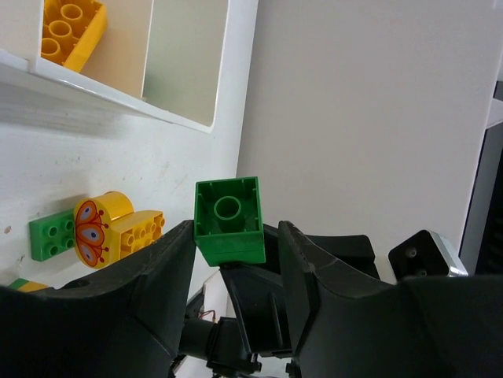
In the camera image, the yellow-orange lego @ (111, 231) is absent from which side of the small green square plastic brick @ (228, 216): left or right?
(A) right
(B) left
(A) right
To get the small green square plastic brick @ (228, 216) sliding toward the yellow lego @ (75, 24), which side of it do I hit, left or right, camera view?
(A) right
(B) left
(A) right
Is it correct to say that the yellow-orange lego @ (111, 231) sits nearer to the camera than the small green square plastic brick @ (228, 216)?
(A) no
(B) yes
(A) no
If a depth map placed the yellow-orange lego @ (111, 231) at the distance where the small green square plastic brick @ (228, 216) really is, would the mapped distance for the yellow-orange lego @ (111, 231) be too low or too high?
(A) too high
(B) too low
(B) too low
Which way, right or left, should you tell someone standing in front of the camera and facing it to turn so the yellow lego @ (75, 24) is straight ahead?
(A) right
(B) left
(A) right
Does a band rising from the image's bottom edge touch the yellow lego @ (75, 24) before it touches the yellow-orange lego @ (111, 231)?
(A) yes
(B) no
(B) no
